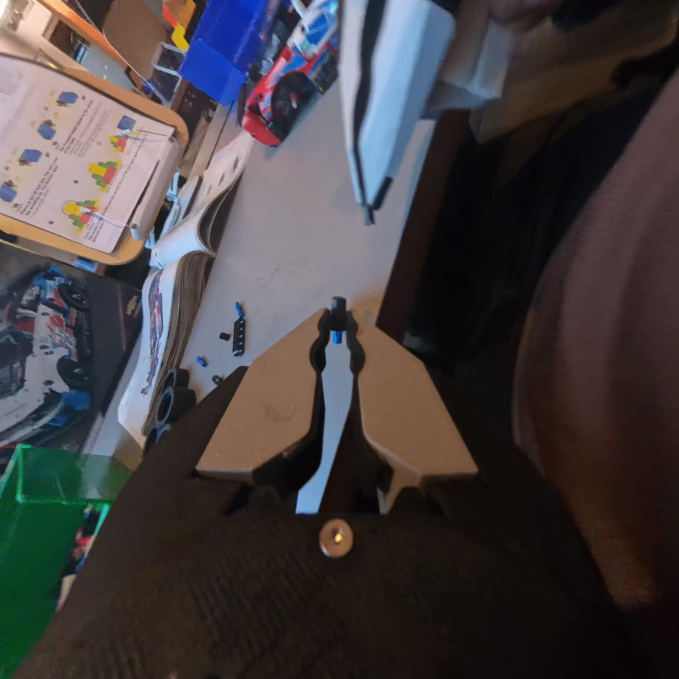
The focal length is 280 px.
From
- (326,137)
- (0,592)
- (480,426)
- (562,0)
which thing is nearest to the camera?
(480,426)

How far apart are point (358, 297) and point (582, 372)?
11.7cm

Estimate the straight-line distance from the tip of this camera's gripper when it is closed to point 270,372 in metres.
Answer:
0.069

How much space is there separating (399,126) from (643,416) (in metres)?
0.129

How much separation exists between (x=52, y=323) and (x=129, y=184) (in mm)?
297

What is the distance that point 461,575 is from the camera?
45 mm

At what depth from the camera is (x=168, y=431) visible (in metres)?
0.074

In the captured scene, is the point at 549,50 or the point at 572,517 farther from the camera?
the point at 549,50

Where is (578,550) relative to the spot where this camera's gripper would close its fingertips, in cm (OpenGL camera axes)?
(4.4, -5.3, 10.0)

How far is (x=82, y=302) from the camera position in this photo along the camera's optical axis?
0.551 m

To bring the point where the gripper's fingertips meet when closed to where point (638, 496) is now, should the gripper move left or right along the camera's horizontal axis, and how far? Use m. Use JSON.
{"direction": "right", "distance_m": 0.083}

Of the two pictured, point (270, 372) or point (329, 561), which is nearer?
point (329, 561)

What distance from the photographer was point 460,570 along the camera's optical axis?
0.046 meters

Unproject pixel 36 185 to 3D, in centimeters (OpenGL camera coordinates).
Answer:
(-52.6, 26.7, -49.5)

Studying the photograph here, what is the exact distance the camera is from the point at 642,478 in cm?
8.1

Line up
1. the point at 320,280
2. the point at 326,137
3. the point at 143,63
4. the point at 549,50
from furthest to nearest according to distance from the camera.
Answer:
the point at 143,63
the point at 549,50
the point at 326,137
the point at 320,280

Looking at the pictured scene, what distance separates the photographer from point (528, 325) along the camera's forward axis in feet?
0.504

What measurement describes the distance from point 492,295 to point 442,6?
0.160 m

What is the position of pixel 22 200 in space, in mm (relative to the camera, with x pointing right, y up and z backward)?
(-542, 238, -487)

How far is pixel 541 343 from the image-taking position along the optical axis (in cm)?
12.8

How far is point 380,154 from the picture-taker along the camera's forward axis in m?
0.120

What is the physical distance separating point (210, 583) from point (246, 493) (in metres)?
0.018

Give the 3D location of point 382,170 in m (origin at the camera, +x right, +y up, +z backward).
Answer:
(0.018, 0.073, -0.123)

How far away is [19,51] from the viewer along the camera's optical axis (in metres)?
4.369

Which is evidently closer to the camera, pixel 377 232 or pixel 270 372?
pixel 270 372

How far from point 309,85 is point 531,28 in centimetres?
28.8

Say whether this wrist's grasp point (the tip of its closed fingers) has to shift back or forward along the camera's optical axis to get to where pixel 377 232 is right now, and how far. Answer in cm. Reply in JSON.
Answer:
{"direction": "forward", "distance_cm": 3.6}
